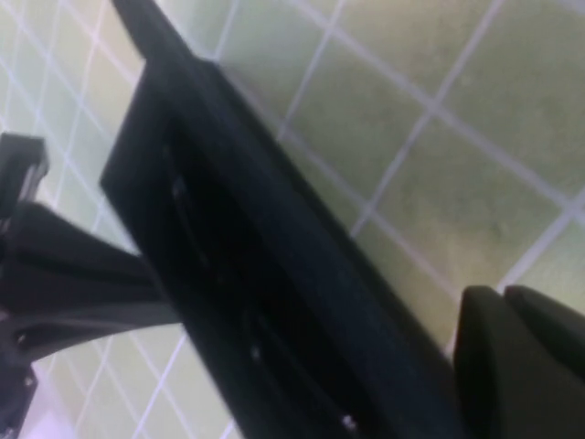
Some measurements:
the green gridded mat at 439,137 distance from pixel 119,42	19.5 cm
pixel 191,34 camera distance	24.5 cm
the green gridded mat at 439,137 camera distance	16.5 cm
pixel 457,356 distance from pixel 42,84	33.8 cm
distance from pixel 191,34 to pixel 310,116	8.1 cm
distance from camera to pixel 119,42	29.0 cm
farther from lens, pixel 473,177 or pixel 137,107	pixel 137,107
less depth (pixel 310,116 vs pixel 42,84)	pixel 310,116
